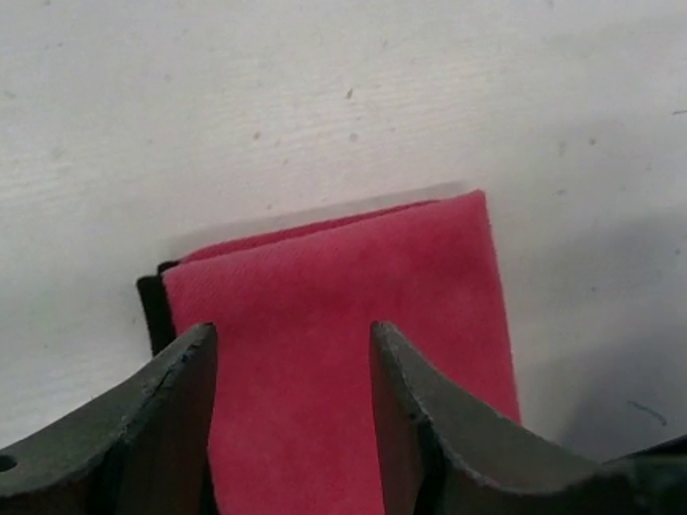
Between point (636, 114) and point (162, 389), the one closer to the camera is point (162, 389).
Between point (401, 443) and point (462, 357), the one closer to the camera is point (401, 443).
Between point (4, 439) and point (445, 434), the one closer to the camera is point (445, 434).
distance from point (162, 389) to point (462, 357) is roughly 19.5cm
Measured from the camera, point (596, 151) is 29.0cm away.
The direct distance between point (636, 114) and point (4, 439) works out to 31.6cm.
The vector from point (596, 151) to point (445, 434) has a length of 24.3cm.
